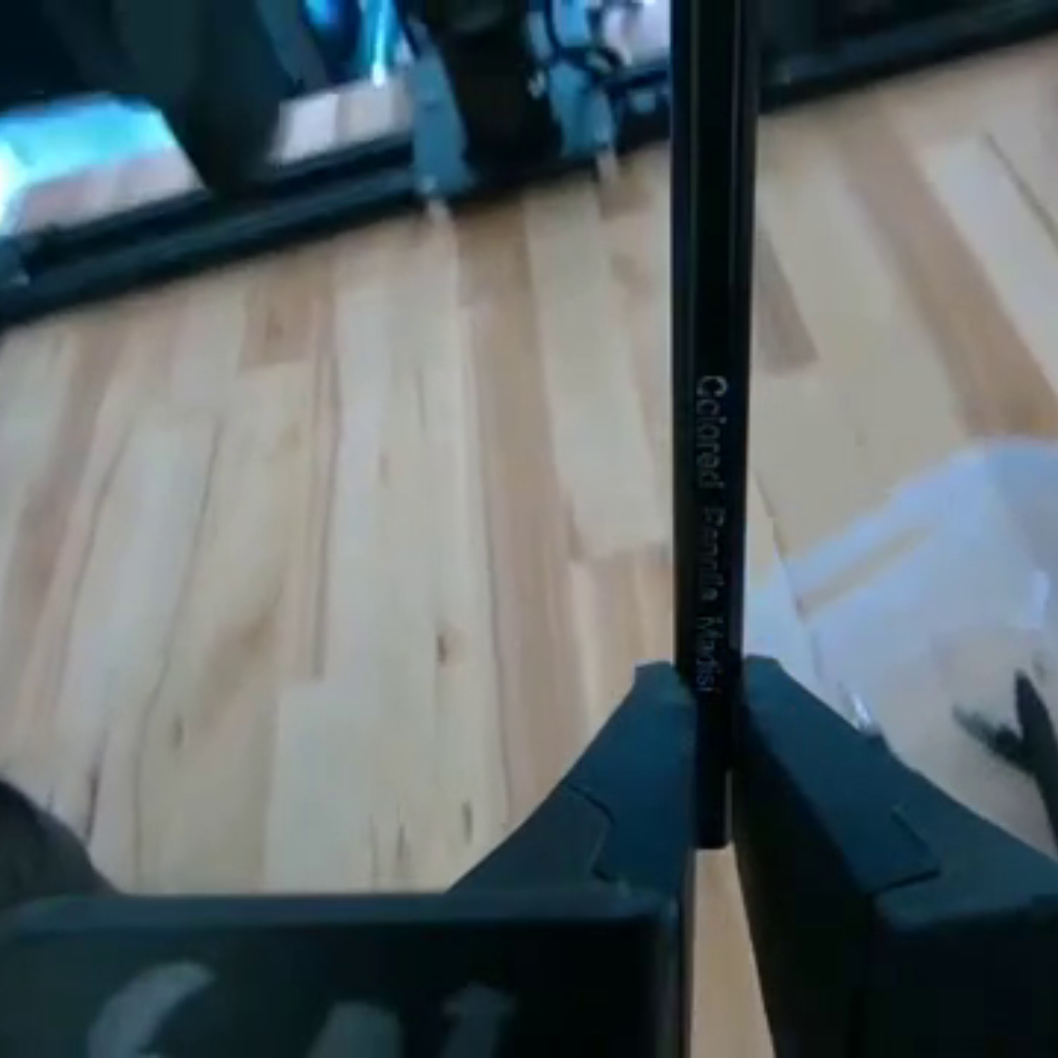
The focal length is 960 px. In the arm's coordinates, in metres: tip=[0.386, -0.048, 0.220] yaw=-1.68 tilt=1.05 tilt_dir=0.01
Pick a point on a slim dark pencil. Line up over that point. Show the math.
Slim dark pencil: at (703, 442)
Going straight down, the gripper lands at: (705, 703)
Gap right in the picture ~ 0.005 m
Gap up in the picture ~ 0.008 m
Picture right, in the arm's axes = (cos(yaw), sin(yaw)) = (cos(-1.68), sin(-1.68)) = (-0.109, -0.994)
Picture up, in the arm's axes = (-sin(yaw), cos(yaw)) = (0.994, -0.109)
Move = gap right * picture right + gap up * picture up = 0.005 * (-0.109, -0.994) + 0.008 * (0.994, -0.109) = (0.007, -0.006) m
Target = tip + move = (0.386, -0.048) + (0.007, -0.006) = (0.393, -0.054) m
Length of the move = sqrt(0.007**2 + (-0.006)**2) = 0.009 m
Lined up before moving (within 0.02 m)? 0.009 < 0.02, so yes
